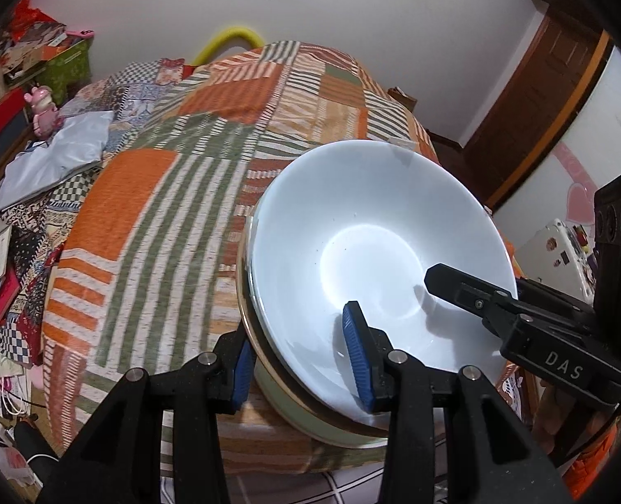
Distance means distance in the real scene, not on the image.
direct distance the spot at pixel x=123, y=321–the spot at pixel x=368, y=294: 195 millimetres
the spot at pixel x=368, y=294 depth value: 142 millimetres
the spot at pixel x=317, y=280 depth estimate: 135 millimetres
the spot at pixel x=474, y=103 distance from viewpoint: 1609 millimetres
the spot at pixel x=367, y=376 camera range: 72 millimetres
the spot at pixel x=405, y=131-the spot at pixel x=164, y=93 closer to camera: The spot at pixel x=405, y=131
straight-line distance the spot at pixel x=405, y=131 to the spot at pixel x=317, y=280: 545 millimetres
